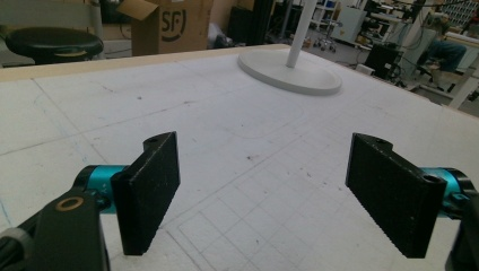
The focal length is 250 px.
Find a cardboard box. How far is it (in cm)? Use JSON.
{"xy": [170, 22], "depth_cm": 165.2}
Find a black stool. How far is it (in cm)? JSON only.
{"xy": [53, 45], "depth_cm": 89.4}
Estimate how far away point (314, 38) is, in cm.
398.6
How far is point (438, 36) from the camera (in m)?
2.970
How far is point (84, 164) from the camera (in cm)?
18.8
